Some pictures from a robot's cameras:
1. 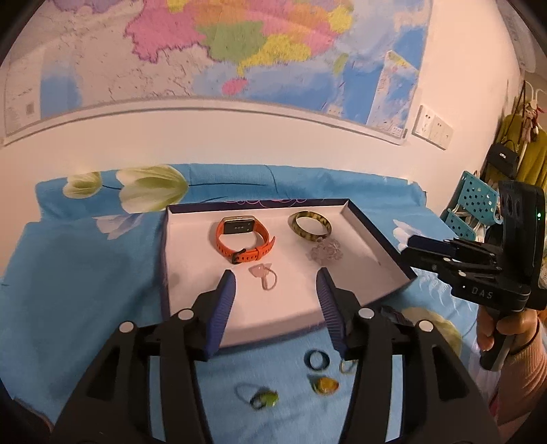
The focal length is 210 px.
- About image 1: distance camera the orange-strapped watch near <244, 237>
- 27.2 centimetres
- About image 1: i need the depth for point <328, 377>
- 14.7 centimetres
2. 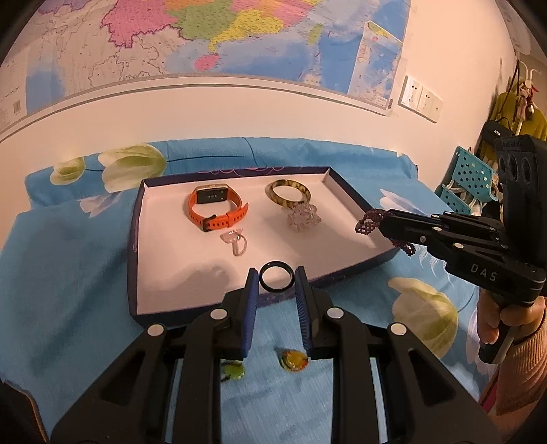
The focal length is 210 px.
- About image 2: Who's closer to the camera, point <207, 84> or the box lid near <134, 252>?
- the box lid near <134, 252>
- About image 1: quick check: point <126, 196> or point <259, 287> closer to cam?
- point <259, 287>
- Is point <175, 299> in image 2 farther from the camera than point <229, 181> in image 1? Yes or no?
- no
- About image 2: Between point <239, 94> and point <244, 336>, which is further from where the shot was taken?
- point <239, 94>
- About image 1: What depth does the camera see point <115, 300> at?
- 15.5 centimetres
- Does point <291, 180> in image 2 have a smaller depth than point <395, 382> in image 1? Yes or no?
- no
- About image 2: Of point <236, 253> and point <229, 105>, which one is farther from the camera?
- point <229, 105>
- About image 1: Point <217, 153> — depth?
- 32.6 centimetres
